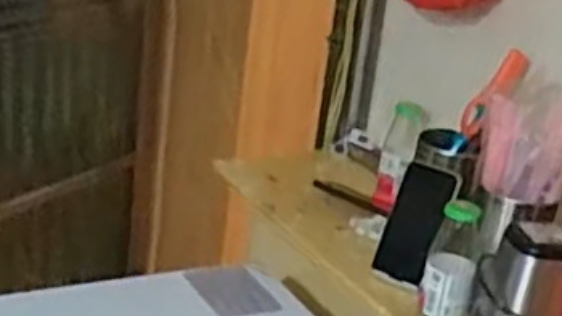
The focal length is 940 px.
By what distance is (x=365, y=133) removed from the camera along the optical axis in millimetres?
1762

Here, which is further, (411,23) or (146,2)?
(146,2)

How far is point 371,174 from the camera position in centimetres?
163.1

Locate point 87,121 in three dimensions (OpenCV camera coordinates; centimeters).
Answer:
(-55.9, -10.7, 269.4)

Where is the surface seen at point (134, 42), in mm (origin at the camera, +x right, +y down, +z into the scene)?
(-439, -346, 2801)

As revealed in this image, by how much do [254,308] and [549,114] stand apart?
0.46 m

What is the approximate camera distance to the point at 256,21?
2491 millimetres

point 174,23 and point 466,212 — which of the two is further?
point 174,23

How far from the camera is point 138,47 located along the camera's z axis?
9.251ft

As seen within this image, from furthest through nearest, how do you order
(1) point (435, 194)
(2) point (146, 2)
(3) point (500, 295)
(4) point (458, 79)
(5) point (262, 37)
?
(2) point (146, 2) → (5) point (262, 37) → (4) point (458, 79) → (1) point (435, 194) → (3) point (500, 295)

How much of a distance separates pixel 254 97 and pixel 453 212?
1.35 m

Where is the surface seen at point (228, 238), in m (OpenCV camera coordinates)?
(-0.145, 0.224, 2.617)

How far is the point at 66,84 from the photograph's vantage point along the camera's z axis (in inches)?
102.61

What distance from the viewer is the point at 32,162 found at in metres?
2.57

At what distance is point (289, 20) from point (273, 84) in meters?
0.18

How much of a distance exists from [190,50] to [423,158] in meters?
1.58

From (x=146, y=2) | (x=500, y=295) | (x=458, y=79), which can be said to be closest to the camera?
(x=500, y=295)

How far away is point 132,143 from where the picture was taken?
2.89 metres

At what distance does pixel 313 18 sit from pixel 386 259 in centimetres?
136.3

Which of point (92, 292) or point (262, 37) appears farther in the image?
point (262, 37)

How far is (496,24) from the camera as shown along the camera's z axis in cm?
148.7

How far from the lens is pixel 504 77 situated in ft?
4.44

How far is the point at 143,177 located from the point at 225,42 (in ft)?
1.68
